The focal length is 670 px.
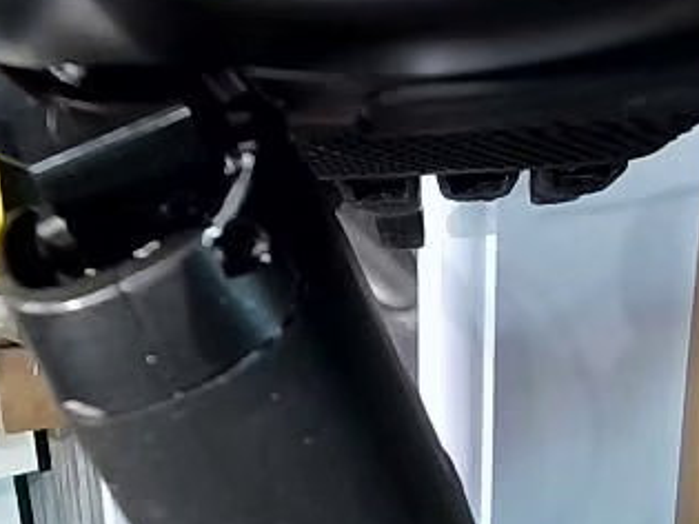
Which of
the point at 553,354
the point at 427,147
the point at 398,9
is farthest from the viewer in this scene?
the point at 553,354

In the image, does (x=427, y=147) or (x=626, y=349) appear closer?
(x=427, y=147)

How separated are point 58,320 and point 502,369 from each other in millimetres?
252

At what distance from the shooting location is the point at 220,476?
69 mm

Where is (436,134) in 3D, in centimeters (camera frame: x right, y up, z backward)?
(0.9, 1.3, -7.2)

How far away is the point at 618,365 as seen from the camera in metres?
0.396

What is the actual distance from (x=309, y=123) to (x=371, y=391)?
0.097 feet

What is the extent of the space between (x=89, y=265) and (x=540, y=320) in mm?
276

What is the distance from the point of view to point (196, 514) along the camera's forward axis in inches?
2.79

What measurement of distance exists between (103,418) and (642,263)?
408mm

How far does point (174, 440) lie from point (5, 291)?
0.021 m

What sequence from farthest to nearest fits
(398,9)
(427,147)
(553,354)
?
(553,354)
(427,147)
(398,9)

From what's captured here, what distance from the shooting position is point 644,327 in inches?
16.81

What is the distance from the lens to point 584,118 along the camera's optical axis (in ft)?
0.216

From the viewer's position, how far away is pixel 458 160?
0.260 feet

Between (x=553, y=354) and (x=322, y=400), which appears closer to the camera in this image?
(x=322, y=400)

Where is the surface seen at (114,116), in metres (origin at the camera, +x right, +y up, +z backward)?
(-0.021, 0.013, -0.065)

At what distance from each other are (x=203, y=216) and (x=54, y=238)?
0.015 metres

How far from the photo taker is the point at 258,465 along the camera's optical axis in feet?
0.228

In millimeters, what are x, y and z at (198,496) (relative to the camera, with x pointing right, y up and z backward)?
(-16, -25, -70)

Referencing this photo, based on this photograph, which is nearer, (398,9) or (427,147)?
(398,9)

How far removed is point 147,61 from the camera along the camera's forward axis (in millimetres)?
60

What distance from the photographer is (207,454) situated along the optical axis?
0.225ft
